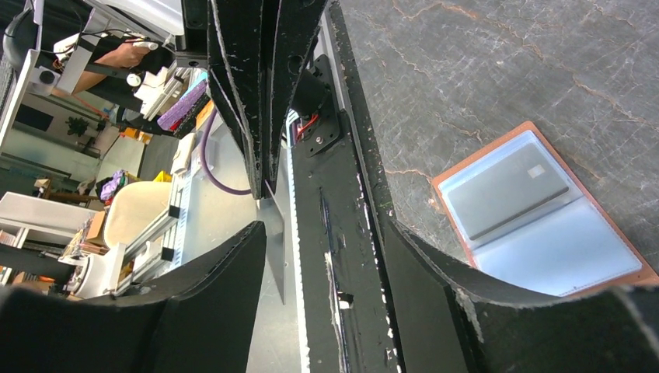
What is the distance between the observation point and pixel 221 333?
8.6 centimetres

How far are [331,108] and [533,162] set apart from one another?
29.9cm

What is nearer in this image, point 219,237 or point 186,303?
point 186,303

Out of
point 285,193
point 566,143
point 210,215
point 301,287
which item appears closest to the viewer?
point 566,143

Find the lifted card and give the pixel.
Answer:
(273, 241)

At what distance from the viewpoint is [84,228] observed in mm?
2948

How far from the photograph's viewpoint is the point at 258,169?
0.185 m

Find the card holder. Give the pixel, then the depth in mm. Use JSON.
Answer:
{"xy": [544, 225], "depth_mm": 258}

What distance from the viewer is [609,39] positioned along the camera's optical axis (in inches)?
11.09

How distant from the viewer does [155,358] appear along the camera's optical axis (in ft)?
0.191

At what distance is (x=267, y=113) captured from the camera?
0.175 m

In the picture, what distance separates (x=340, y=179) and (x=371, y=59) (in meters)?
0.194

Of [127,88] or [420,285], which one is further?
[127,88]

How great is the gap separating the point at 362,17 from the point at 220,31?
47.5 centimetres

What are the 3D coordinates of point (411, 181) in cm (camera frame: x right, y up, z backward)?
(9.2, 0.7, -37.1)

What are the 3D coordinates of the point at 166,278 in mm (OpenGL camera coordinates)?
(-41, -23, -84)

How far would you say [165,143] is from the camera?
12.467 feet

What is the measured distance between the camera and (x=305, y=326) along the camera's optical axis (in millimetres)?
398

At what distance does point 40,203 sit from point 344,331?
3.688m
